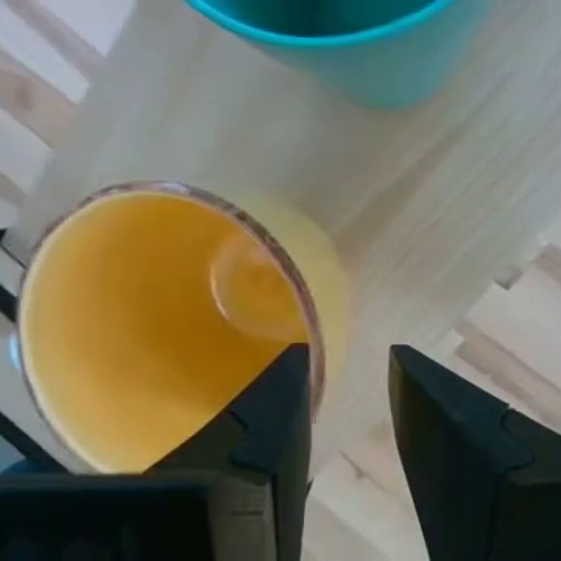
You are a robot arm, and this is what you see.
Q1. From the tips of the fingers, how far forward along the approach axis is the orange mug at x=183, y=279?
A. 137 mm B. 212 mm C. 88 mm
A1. C

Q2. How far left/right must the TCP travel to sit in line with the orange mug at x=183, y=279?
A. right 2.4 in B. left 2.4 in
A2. B

